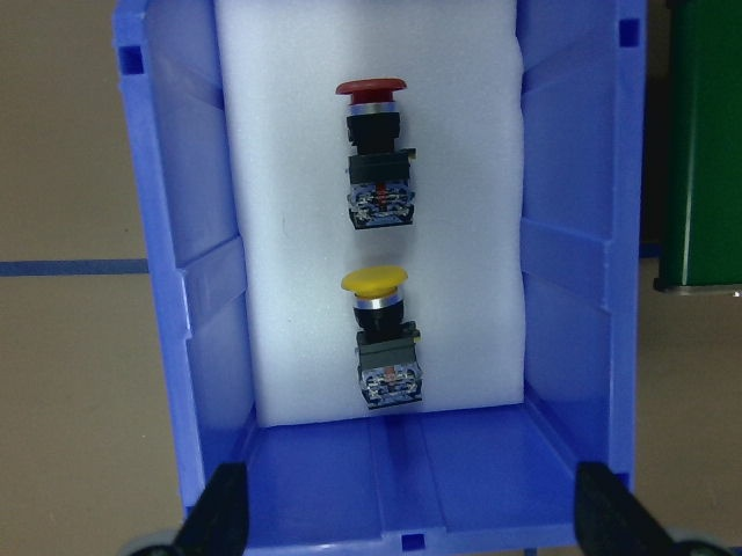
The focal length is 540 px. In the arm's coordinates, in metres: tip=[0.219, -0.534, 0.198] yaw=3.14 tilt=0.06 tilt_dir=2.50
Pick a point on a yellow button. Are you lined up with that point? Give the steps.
Yellow button: pixel (372, 283)
Going straight down, the gripper lands at: (386, 343)
Offset right in the image ≈ -0.006 m
Offset up in the image ≈ 0.036 m
Image right, in the arm's axes = (cos(yaw), sin(yaw)) = (cos(3.14), sin(3.14)) = (-1.000, 0.002)
Image up, in the arm's axes = (-sin(yaw), cos(yaw)) = (-0.002, -1.000)
Move = offset right × image right + offset up × image up = -0.006 × (-1.000, 0.002) + 0.036 × (-0.002, -1.000) = (0.006, -0.036) m
Target = tip + move = (0.219, -0.534) + (0.006, -0.036) = (0.225, -0.570) m
Distance to move = √(0.006² + (-0.036)²) = 0.036 m
Lined up (within 0.02 m)? 0.036 ≥ 0.02, so no
